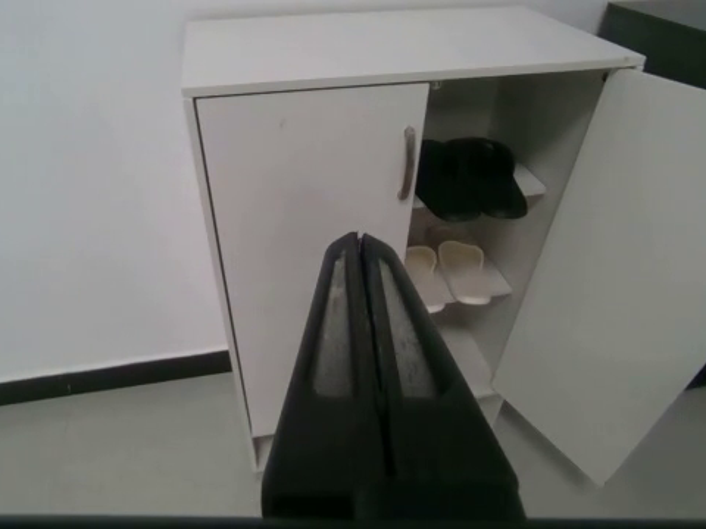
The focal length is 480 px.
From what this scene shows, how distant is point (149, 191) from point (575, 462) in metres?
0.736

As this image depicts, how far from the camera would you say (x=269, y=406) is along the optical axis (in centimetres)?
67.3

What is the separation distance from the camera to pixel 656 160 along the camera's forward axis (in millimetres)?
495

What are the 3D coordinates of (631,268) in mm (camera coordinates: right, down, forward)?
(309, 4, 556)

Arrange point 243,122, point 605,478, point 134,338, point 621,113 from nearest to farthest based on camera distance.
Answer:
point 243,122 < point 621,113 < point 605,478 < point 134,338

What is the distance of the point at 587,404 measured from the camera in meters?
0.666

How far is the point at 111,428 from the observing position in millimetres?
842

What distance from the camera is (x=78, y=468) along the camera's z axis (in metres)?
0.786

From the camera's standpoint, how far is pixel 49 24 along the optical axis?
52.8 centimetres

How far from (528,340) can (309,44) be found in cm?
50.0

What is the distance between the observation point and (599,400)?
0.650 m

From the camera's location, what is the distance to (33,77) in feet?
1.817

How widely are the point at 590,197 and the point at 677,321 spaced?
6.33 inches

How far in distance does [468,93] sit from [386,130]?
1.054 feet

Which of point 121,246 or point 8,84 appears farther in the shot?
point 121,246

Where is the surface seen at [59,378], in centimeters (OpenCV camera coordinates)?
(-54.4, 21.1, 85.1)

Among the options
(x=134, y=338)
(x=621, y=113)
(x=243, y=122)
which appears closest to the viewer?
(x=243, y=122)

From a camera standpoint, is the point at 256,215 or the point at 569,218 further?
the point at 569,218

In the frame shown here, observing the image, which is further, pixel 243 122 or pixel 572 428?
pixel 572 428

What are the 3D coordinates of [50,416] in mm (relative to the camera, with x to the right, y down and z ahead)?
(-561, 283, 849)

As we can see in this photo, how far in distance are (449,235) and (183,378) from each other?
574 mm

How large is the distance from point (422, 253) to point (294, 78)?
410 millimetres

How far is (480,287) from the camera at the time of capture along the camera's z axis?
0.735 meters
